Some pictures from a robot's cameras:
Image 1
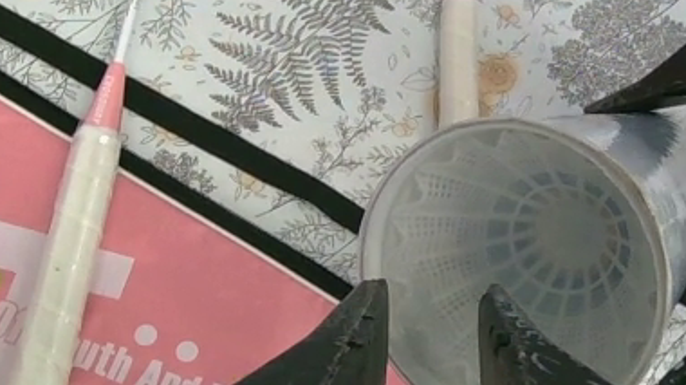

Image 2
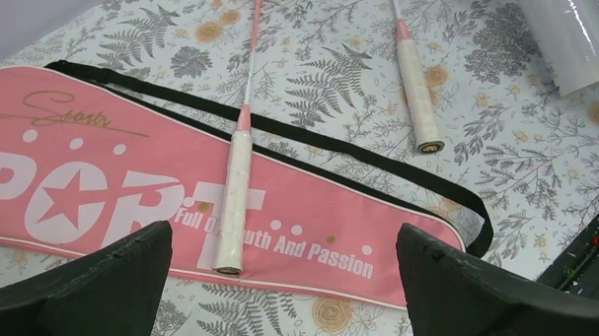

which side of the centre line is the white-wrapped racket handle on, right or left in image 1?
left
